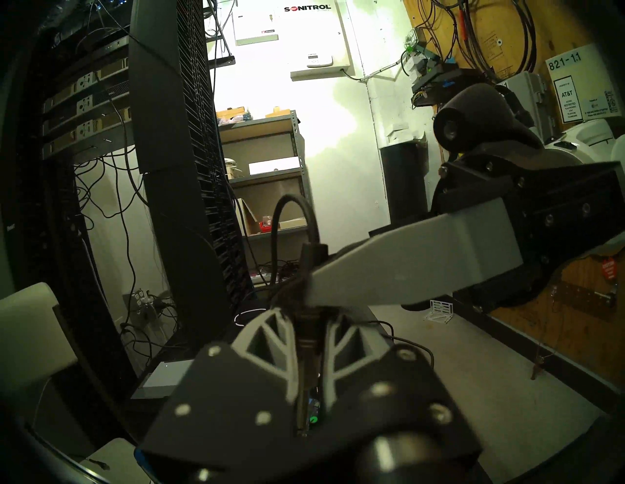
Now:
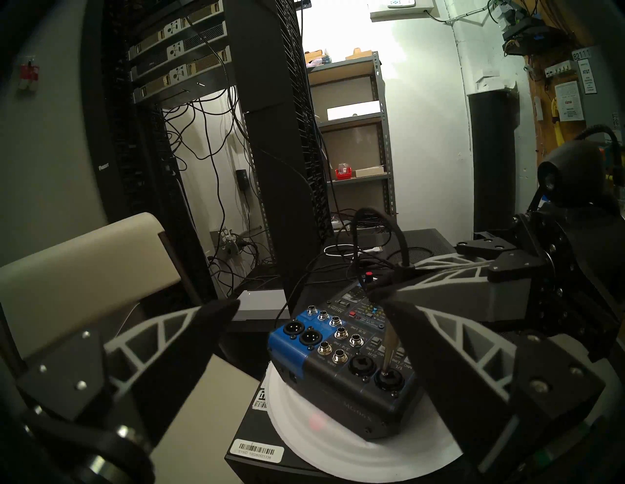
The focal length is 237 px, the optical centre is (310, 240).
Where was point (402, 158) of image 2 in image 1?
[324, 208]
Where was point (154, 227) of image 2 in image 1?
[48, 300]
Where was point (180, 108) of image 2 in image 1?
[90, 163]
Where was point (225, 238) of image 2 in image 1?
[140, 301]
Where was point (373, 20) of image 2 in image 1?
[293, 79]
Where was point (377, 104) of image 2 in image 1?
[297, 159]
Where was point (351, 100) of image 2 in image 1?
[273, 155]
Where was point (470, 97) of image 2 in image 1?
[382, 150]
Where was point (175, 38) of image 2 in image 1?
[85, 93]
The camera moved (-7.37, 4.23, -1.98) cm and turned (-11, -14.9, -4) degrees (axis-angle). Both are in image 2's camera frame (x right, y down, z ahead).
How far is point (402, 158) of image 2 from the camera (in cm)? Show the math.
Match in image 1: (324, 208)
Lens distortion: small
Without the rotation = (324, 208) rotated by (11, 14.9, 4) degrees = (395, 160)
Parallax in x = 395 - 402 = -7 px, too small to triangulate
Depth by eye: about 170.2 cm
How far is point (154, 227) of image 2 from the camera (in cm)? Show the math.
Match in image 1: (48, 300)
Lens distortion: too large to triangulate
Depth by eye: about 60.7 cm
